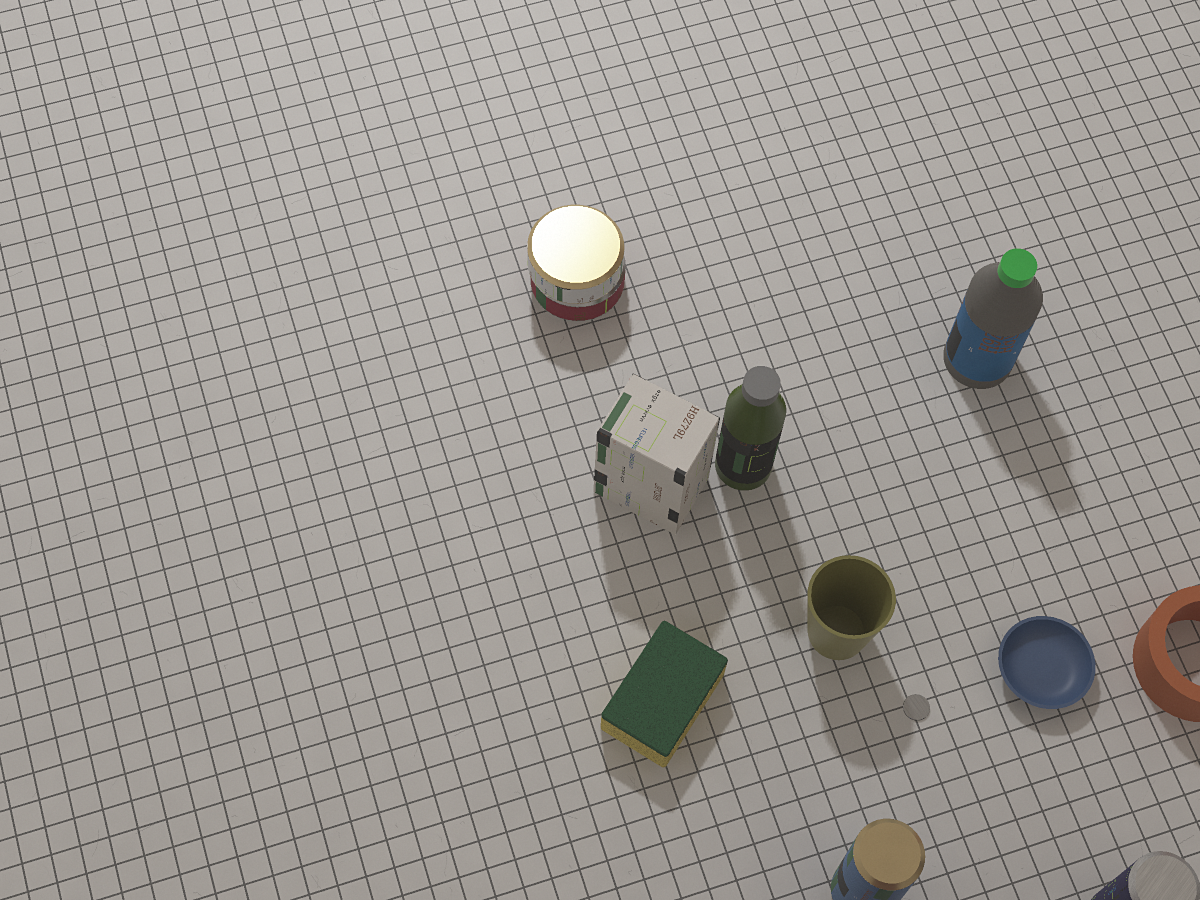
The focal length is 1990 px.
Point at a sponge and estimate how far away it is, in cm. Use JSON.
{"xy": [663, 693], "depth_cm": 160.4}
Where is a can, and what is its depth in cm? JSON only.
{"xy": [880, 863], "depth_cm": 145.6}
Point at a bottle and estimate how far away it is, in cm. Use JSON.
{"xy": [751, 430], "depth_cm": 161.6}
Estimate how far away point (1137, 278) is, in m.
1.82
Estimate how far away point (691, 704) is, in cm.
160.1
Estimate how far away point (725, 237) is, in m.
1.82
